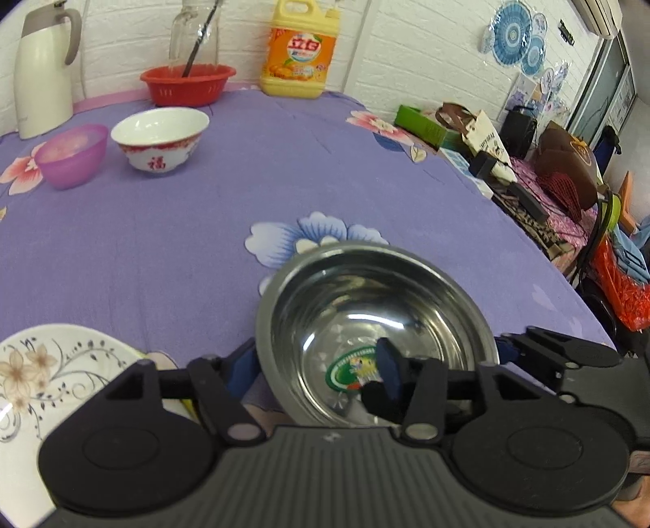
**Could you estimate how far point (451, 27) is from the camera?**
672 mm.

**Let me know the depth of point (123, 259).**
193 mm.

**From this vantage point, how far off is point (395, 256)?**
192 mm.

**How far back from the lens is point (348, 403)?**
157 mm.

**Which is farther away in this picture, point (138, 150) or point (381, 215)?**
Point (381, 215).

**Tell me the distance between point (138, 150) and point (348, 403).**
281 mm.

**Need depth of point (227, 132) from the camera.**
380 mm.

